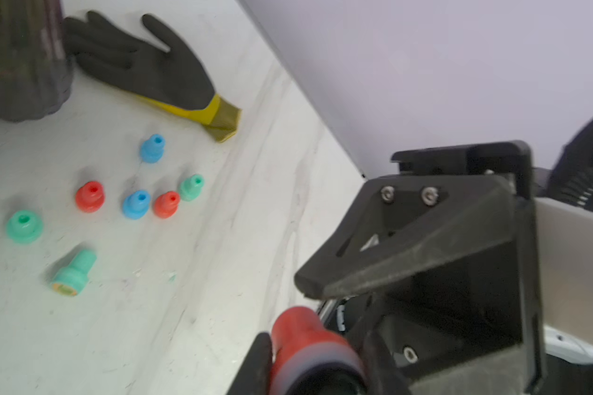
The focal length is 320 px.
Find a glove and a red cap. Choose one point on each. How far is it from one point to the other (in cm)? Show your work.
Glove: at (166, 78), depth: about 44.8 cm
Red cap: at (91, 196), depth: about 32.6 cm
Gap in the image plane: about 14.8 cm
Depth gap = 44.8 - 32.6 = 12.2 cm
Straight-line distance = sqrt(gap in the image plane^2 + depth gap^2) = sqrt(14.8^2 + 12.2^2) = 19.2 cm
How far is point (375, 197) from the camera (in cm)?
14.4
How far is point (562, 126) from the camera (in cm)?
51.5
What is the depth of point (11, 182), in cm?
31.6
